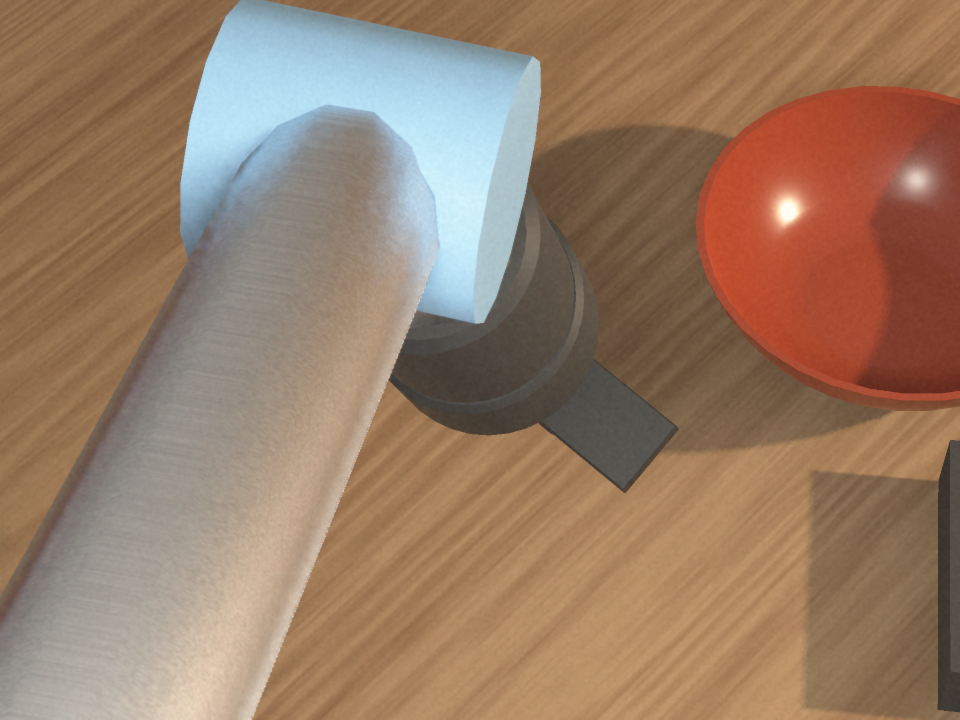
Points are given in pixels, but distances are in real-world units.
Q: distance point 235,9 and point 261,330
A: About 11.5 cm
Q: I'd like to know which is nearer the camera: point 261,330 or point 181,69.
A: Point 261,330
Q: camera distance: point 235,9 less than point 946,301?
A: Yes
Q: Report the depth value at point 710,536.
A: About 93.6 cm
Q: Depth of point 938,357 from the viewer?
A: About 98.1 cm
